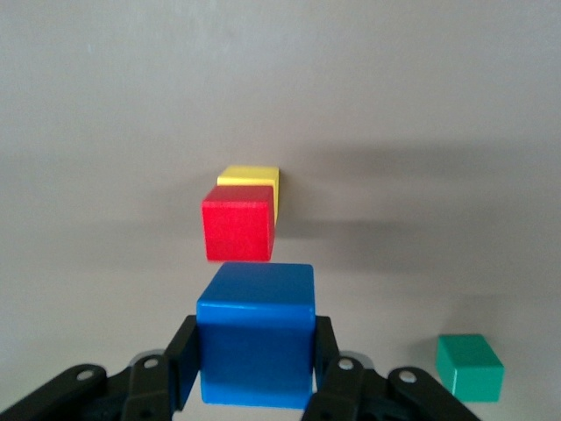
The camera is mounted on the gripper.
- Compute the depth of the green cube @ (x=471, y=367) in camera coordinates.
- 33.5 cm
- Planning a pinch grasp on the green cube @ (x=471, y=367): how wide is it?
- 6.9 cm
